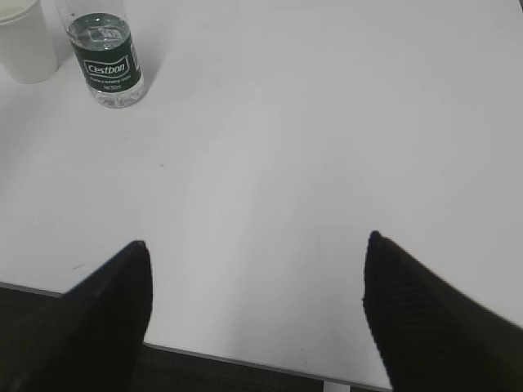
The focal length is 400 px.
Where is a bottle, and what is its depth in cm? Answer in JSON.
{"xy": [105, 55], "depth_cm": 38.8}
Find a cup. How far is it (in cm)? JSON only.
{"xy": [24, 39], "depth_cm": 41.7}
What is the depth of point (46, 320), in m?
0.078
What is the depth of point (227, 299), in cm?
33.7
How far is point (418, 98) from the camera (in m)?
0.497
